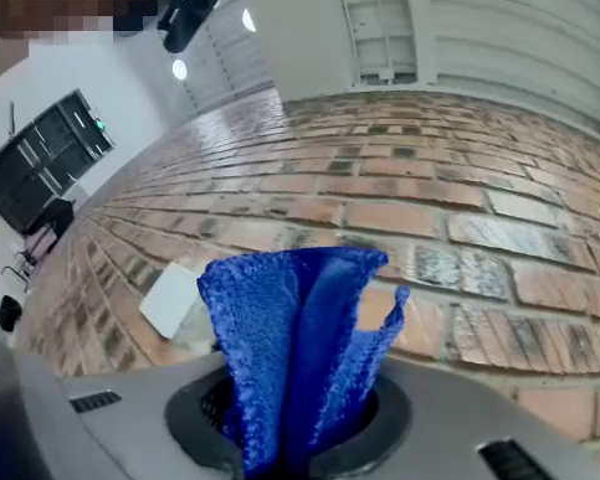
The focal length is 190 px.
farther-by point (215,122) vs point (367,215)	108 cm
